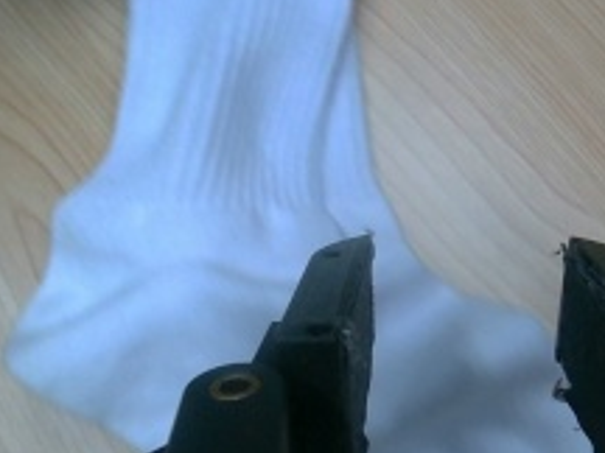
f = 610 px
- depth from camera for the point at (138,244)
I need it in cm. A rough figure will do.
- 18 centimeters
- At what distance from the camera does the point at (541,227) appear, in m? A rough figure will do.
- 0.17 meters
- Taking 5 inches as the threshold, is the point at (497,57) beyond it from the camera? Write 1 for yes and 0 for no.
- 1
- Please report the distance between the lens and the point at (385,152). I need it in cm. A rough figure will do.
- 19 centimeters
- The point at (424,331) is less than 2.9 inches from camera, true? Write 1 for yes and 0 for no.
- 0
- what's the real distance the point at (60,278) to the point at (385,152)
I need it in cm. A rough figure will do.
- 10 centimeters
